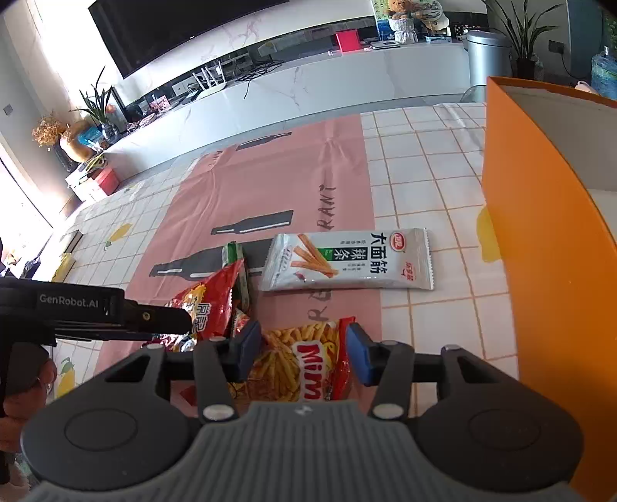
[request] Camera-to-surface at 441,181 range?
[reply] 26.8 cm
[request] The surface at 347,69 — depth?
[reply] 128.4 cm
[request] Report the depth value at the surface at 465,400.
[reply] 5.3 cm
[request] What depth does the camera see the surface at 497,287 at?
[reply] 18.0 cm
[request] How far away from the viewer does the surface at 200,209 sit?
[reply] 36.4 cm
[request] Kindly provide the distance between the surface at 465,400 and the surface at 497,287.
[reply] 16.6 cm
